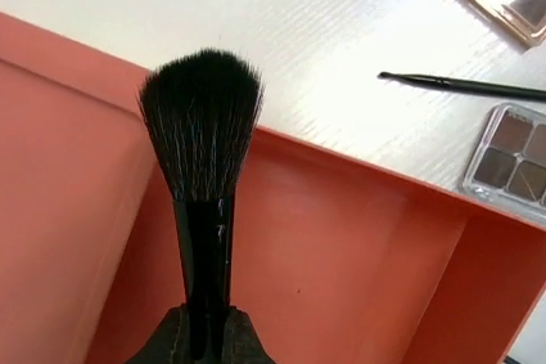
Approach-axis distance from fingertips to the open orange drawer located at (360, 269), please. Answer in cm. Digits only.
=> 6.2
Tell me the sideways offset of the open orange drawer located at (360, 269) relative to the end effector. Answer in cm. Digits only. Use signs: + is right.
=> +6.4
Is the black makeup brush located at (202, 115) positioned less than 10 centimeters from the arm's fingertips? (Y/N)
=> Y
